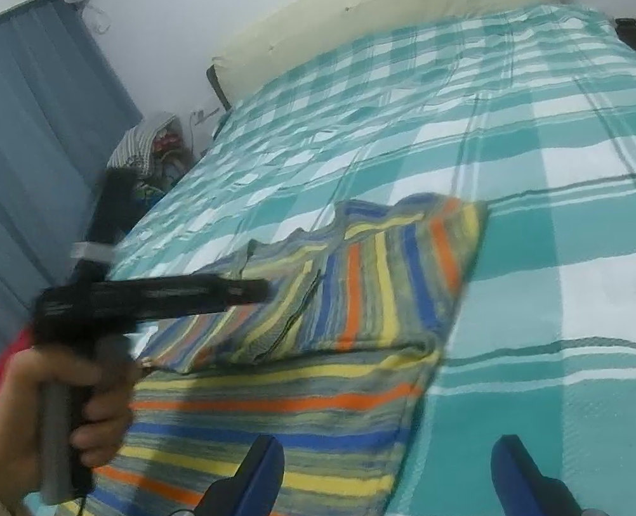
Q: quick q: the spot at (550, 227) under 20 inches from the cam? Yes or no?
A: Yes
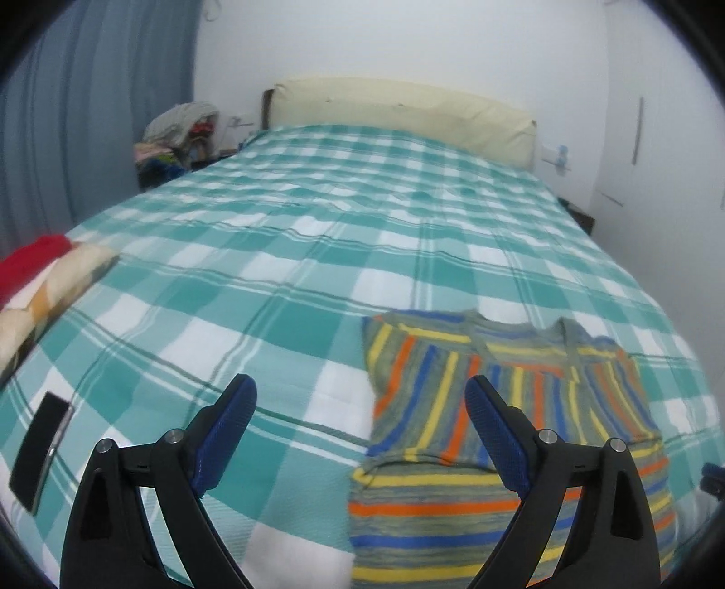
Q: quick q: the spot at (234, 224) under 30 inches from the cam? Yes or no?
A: Yes
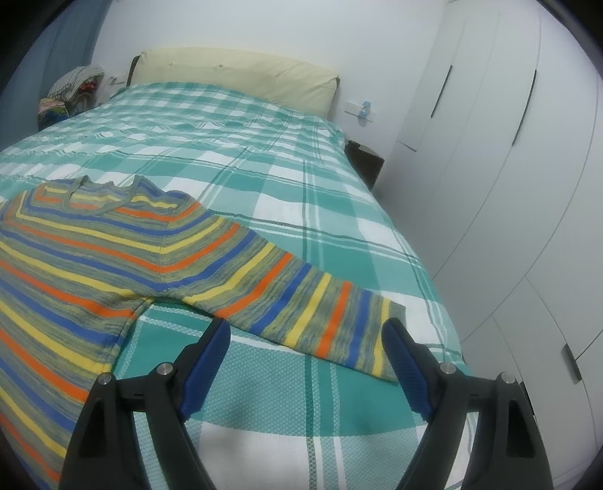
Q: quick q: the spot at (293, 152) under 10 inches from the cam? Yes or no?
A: No
